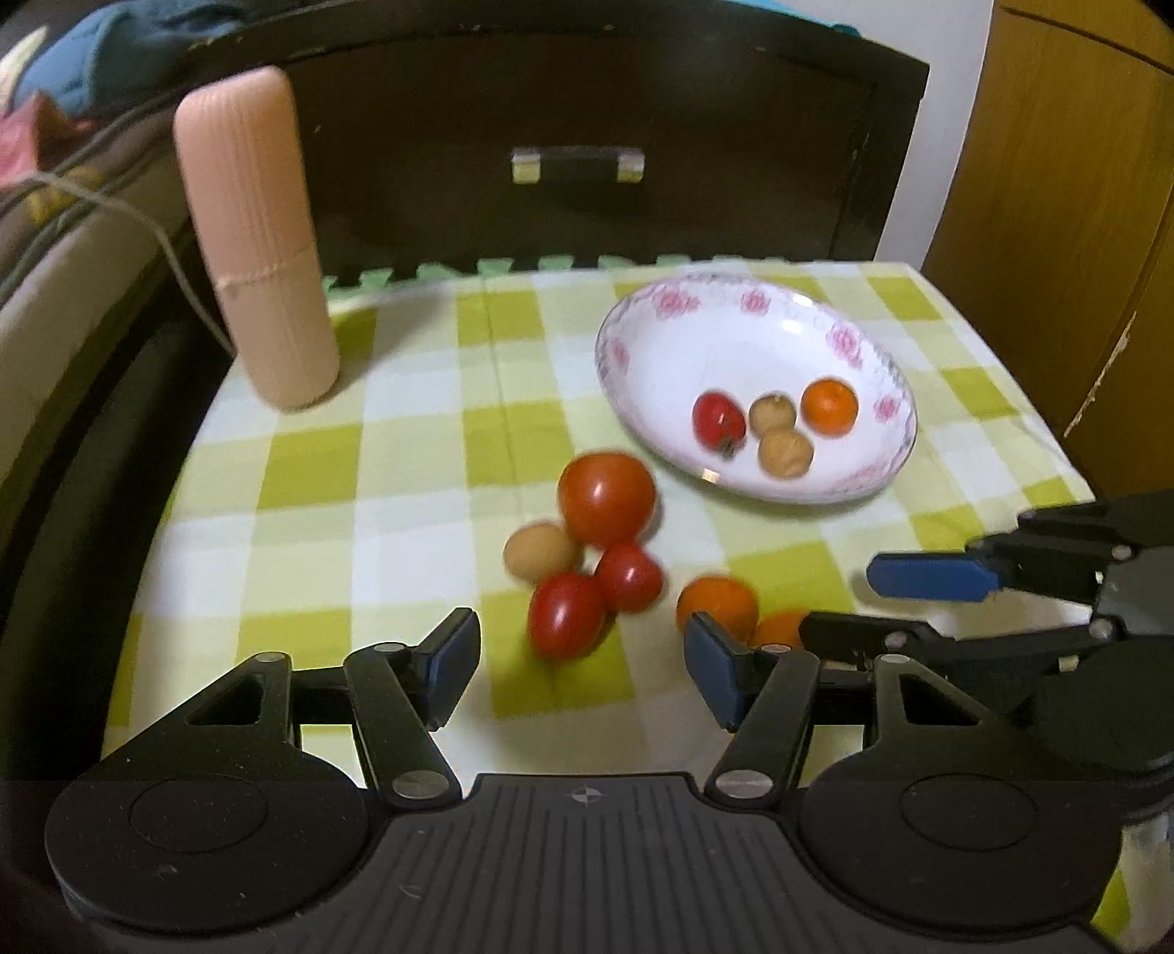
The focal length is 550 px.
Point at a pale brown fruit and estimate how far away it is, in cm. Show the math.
Pixel: (538, 551)
Edges: (504, 566), (574, 539)
Apparent span = √((574 - 504)² + (566 - 539)²) = 75 px
Real span ≈ 3.1 cm
Depth = focal length · real span / apparent span = 550 · 3.1 / 75 = 22.7 cm
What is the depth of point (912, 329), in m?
0.37
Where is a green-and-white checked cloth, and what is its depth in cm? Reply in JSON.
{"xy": [308, 469], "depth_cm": 26.3}
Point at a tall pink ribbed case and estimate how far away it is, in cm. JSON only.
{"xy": [253, 235], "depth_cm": 19.8}
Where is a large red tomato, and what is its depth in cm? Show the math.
Pixel: (606, 497)
Edges: (560, 512), (655, 485)
Apparent span = √((655 - 560)² + (512 - 485)²) = 99 px
Real span ≈ 4.2 cm
Depth = focal length · real span / apparent span = 550 · 4.2 / 99 = 23.3 cm
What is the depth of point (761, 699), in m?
0.08
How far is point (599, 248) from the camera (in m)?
0.40
